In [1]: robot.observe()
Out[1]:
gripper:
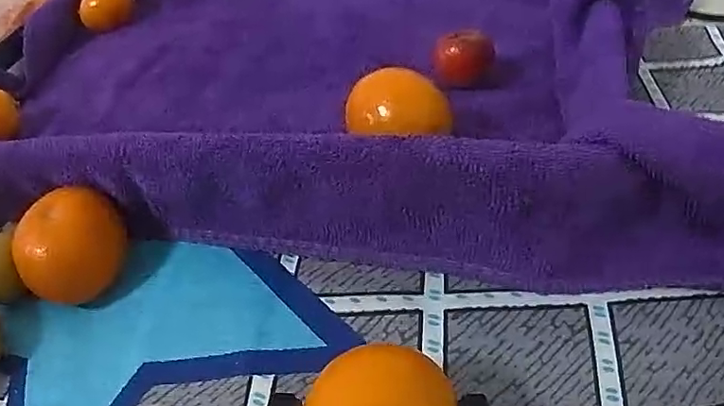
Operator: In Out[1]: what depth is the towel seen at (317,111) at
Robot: The depth is 21.2 cm.
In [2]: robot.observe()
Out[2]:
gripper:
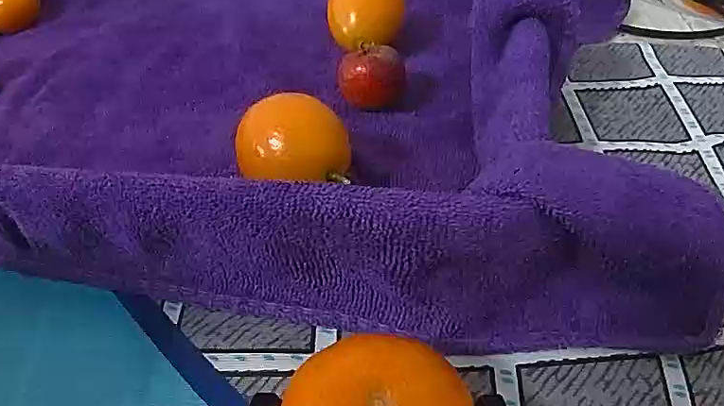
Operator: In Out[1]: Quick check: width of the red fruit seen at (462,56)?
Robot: Maybe 2.2 cm.
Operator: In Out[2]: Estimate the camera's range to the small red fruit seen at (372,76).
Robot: Around 18.3 cm.
